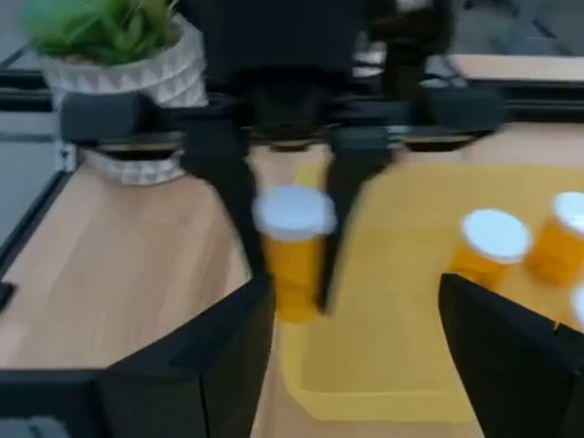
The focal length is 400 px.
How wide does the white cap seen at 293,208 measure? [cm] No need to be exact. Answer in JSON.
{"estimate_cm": 3}
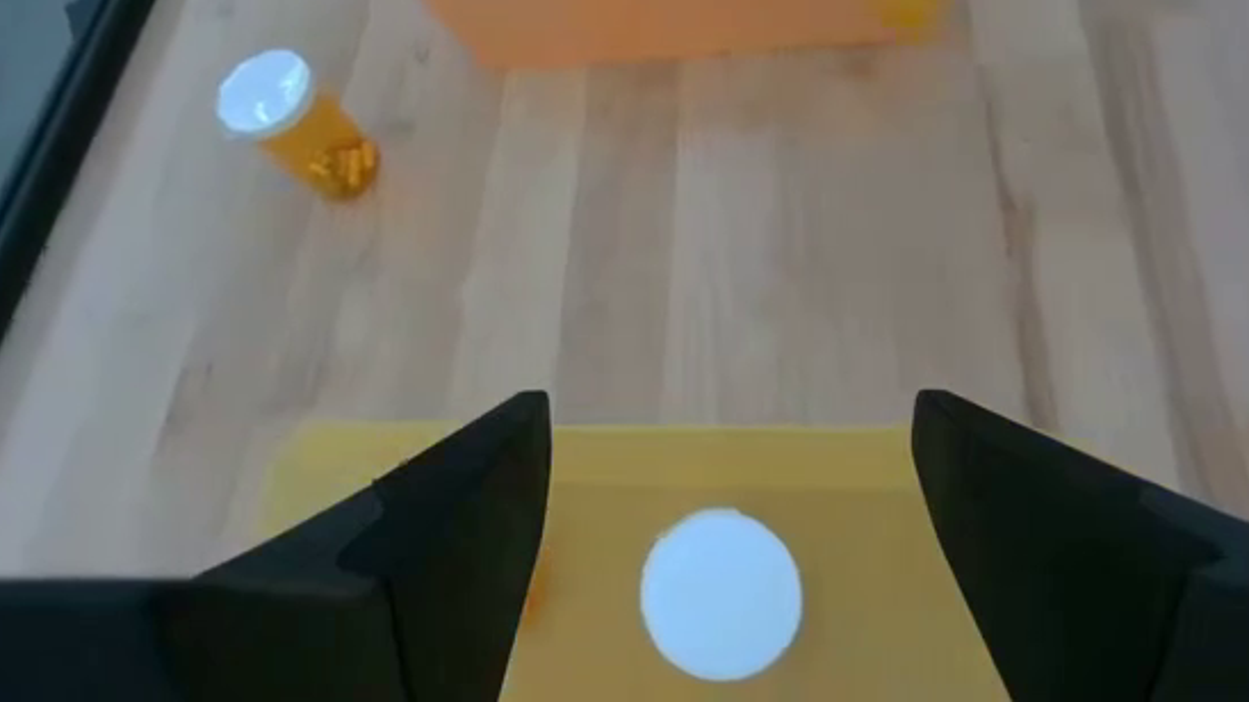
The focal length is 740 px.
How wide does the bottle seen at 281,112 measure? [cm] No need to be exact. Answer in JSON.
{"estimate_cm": 4}
